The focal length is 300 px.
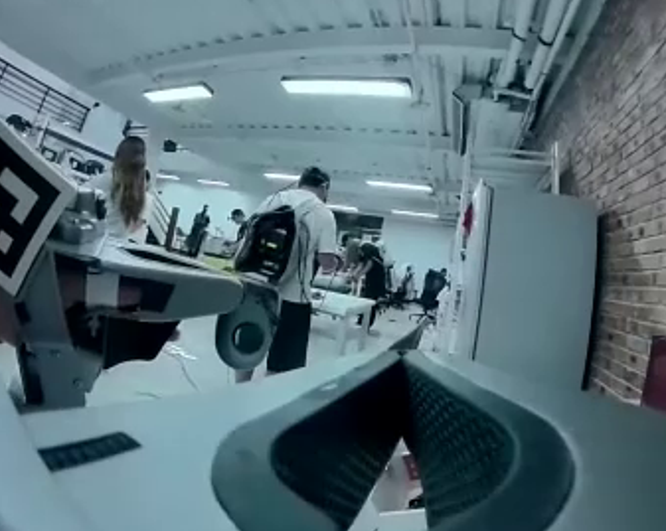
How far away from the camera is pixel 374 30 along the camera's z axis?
191.4cm

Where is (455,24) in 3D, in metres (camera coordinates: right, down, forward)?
(0.845, -1.797, 1.646)

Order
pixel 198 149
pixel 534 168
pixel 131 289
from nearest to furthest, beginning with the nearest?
pixel 131 289 < pixel 534 168 < pixel 198 149

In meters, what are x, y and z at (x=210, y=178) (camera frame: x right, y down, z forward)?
(-1.957, -1.296, 4.561)

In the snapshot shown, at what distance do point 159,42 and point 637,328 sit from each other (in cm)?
460.1

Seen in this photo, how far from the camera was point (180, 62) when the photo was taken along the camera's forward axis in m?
2.788

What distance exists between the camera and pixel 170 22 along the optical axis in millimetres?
2355

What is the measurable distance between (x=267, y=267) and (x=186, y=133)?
4.058 meters

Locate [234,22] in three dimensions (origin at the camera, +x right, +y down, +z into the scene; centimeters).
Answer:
(-104.1, -217.1, 224.4)

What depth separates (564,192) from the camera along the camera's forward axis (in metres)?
1.490

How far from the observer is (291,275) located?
1643 mm

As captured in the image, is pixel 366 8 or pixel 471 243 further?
pixel 366 8

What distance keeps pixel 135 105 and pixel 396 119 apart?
4030 millimetres

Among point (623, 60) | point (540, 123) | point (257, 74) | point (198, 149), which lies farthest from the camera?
point (198, 149)

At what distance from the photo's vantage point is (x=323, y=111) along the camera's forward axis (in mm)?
3469

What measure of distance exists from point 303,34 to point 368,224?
2.913m

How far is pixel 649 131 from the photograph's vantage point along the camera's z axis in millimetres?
612

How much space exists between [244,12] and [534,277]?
9.808 ft

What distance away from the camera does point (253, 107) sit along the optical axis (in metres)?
3.734

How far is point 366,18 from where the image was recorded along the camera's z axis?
6.108 ft

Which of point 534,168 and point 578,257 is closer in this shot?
point 578,257

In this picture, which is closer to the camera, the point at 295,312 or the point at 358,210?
the point at 295,312

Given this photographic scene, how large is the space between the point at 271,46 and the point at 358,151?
1.881 m
